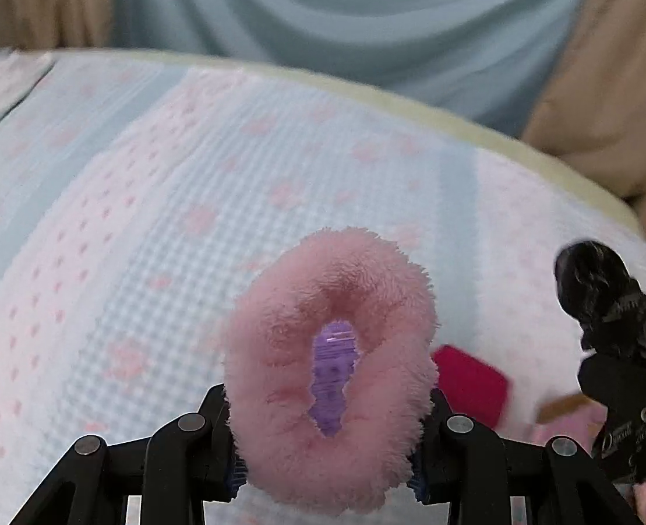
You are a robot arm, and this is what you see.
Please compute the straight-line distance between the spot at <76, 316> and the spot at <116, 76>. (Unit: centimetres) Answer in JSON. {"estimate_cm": 54.4}
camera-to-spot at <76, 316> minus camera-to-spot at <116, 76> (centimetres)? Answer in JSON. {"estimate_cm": -26.4}
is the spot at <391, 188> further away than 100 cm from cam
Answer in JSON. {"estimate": false}
